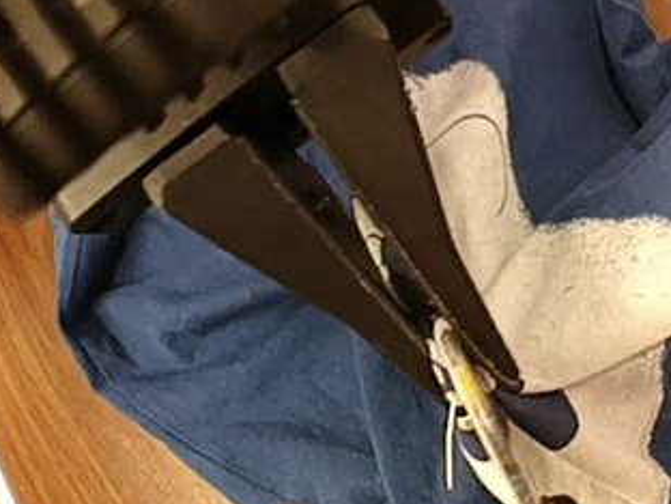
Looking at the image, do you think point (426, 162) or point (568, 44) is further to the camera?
point (568, 44)

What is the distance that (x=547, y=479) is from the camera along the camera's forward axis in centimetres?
15.3

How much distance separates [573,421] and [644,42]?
15.8 cm

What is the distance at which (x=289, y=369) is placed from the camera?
0.907ft

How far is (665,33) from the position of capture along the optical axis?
24.6 cm

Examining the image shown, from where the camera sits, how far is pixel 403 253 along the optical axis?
13.3 centimetres

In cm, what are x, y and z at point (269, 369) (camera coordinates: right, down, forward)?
(-2.5, 4.5, 28.0)

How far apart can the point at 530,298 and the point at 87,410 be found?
0.238 m

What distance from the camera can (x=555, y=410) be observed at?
5.79 inches

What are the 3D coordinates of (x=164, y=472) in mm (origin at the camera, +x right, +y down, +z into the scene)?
(-73, 95, 300)

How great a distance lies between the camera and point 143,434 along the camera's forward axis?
12.24 inches

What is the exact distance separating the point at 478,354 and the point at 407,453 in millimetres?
98

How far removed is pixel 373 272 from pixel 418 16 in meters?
0.064

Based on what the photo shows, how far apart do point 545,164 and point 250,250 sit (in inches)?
5.89

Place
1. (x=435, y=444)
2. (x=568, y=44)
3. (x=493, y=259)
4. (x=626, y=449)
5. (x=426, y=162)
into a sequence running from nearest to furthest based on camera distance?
(x=426, y=162) < (x=626, y=449) < (x=493, y=259) < (x=435, y=444) < (x=568, y=44)

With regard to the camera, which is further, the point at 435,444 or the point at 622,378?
the point at 435,444

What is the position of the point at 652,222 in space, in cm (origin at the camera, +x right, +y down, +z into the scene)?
(7.7, -0.6, 16.6)

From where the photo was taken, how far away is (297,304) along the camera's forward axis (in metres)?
0.281

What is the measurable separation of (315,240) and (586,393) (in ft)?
0.234

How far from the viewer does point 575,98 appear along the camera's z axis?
0.822 feet

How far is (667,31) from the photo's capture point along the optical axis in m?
0.246

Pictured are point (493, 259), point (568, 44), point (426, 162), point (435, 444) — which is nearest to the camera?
point (426, 162)

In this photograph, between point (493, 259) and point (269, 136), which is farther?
point (493, 259)
